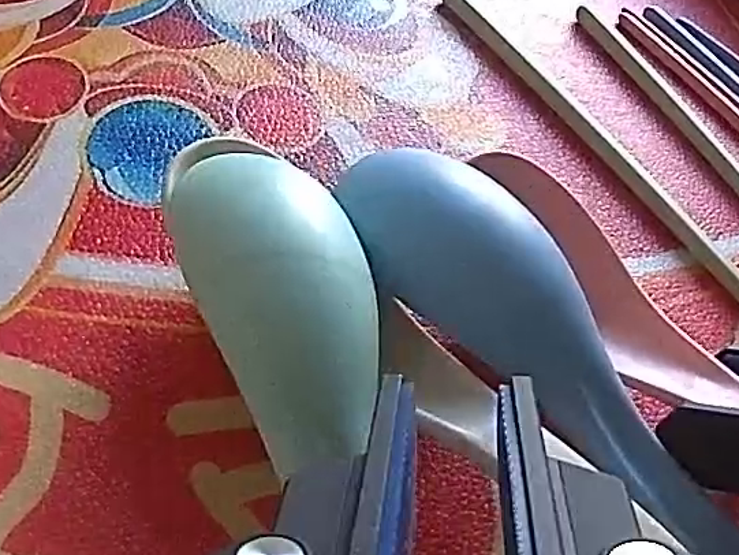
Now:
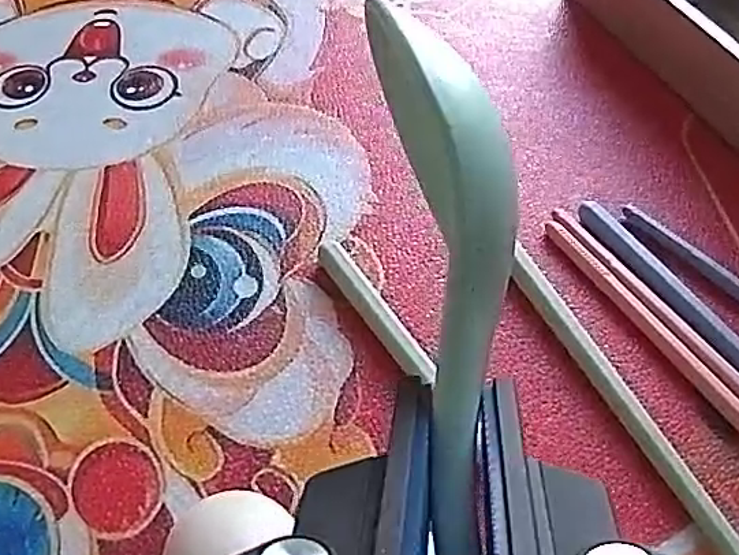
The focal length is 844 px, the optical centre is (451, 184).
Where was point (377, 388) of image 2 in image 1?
[501, 90]
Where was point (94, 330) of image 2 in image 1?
[247, 10]
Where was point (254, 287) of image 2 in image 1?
[388, 6]
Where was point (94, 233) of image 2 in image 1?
out of view
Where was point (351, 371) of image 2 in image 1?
[478, 72]
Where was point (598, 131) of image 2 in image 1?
out of view
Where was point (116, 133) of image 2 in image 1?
out of view
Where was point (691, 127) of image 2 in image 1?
out of view
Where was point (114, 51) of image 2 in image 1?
out of view
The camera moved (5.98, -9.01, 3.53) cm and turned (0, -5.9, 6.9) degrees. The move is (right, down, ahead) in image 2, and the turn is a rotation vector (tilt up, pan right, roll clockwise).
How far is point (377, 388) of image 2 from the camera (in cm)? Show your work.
Same point in image 1: (501, 90)
Lens distortion: small
Corrected for the turn = (501, 90) rotated by (0, 5.9, -6.9) degrees = (577, 78)
Shift in y = 78 − 388 = -310 px
Pixels from centre = 78 − 184 = -106 px
Depth = (focal length × move down − pixels from centre × move ahead) ÷ shift = (844 × (-9.01) − (-106) × 3.53) ÷ (-310) = (-7604.44 − (-374.18)) ÷ (-310) = -7230.26 ÷ (-310) = 23.3 cm
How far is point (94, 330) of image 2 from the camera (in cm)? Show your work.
Same point in image 1: (247, 10)
Lens distortion: too large to triangulate
Estimated depth ≈ 22.6 cm
